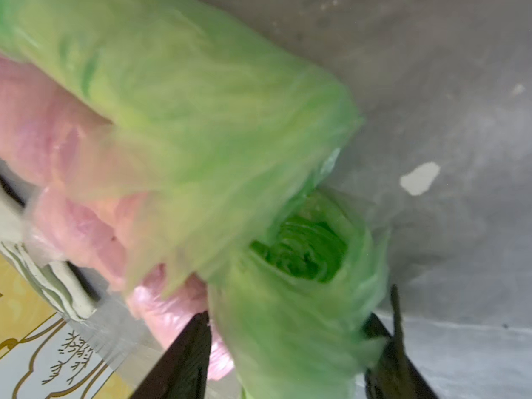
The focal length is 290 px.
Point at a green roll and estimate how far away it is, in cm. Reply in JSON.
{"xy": [302, 306], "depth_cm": 7.1}
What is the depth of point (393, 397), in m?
0.064
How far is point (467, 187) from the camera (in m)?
0.070
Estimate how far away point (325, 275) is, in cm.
7.6
